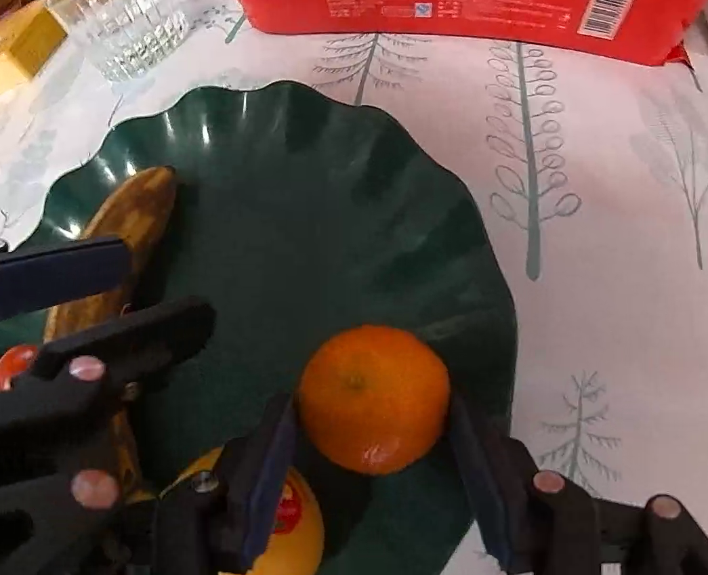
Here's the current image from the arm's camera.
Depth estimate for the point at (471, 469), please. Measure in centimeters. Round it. About 9 centimeters from the camera.
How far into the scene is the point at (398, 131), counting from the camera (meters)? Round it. About 0.15 meters from the camera.
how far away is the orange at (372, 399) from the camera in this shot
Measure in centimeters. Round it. It's 11 centimeters away.
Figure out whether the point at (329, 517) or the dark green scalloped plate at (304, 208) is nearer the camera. The point at (329, 517) is closer to the camera.
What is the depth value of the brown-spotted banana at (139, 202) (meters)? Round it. It's 0.16 meters away.
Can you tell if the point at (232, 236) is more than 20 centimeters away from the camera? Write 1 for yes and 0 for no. 0
